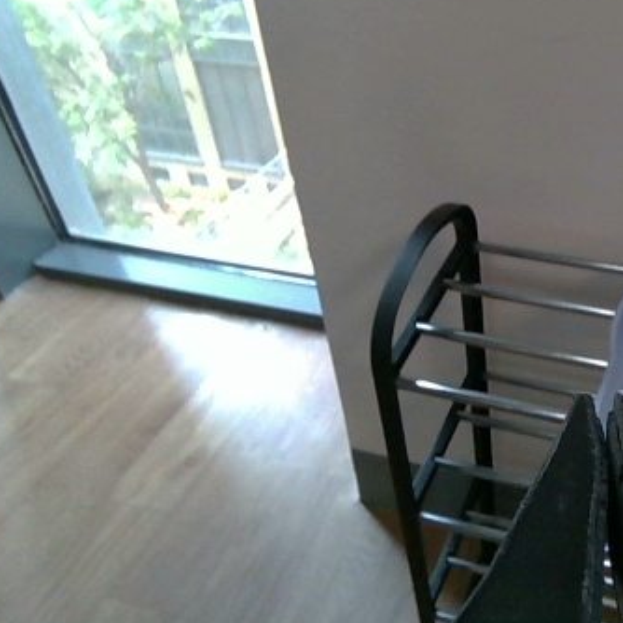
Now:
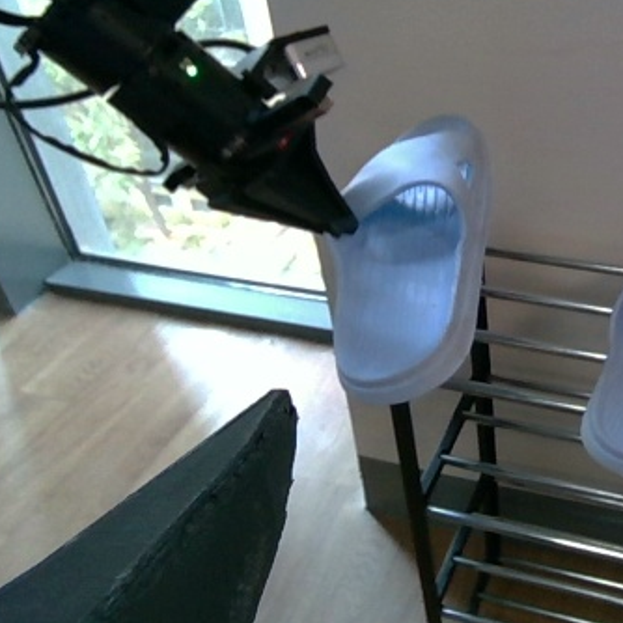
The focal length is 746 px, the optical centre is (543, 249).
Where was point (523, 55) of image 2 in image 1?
[521, 42]
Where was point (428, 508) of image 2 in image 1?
[420, 514]
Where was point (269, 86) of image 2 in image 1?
moved
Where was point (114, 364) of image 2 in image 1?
[104, 350]
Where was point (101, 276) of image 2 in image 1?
[90, 259]
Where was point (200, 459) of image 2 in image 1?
on the gripper
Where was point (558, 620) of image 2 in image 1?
hidden
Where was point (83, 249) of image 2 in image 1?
[71, 230]
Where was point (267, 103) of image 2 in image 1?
moved
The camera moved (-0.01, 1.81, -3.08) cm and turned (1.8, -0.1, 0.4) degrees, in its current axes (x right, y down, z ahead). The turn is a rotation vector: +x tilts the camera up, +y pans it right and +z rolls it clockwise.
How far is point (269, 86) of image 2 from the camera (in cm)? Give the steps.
In image 1: it moved, so can't triangulate
Depth: about 40.6 cm
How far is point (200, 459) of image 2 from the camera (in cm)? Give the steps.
In image 1: it moves with the camera, so can't triangulate
Depth: about 8.2 cm
